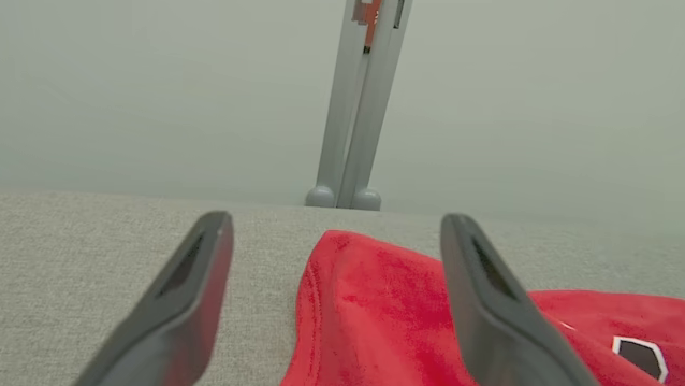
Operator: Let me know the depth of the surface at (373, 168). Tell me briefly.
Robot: Approximately 746 millimeters.
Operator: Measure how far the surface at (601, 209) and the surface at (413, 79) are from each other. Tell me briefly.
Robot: Somewhere around 402 millimeters.
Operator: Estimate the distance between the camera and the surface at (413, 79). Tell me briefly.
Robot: Roughly 692 millimeters.
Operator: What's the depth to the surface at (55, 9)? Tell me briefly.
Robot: About 576 millimeters from the camera.
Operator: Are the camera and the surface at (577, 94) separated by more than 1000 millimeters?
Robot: nope
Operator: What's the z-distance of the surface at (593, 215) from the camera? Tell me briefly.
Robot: Estimated at 854 millimeters.
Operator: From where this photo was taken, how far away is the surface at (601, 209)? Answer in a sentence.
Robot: It's 854 millimeters away.
